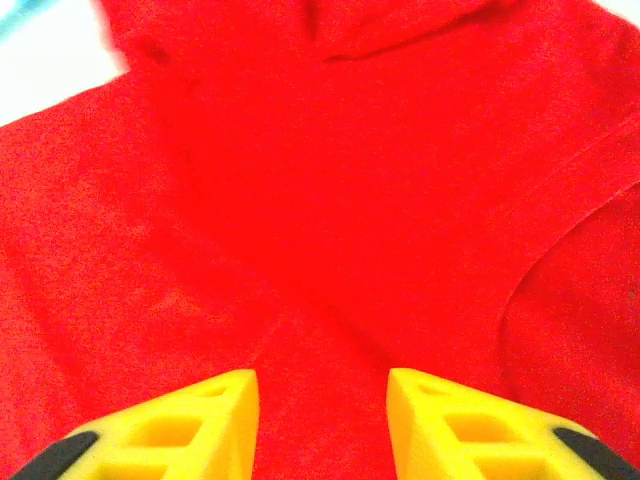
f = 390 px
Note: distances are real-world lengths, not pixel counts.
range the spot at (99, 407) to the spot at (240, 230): 0.190 metres
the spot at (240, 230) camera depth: 0.231 metres
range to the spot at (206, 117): 0.246 metres
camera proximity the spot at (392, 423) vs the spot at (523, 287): the spot at (392, 423)
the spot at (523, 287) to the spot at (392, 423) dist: 0.107 metres
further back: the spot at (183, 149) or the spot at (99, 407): the spot at (99, 407)
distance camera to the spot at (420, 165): 0.186 metres
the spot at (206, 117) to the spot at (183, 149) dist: 0.027 metres
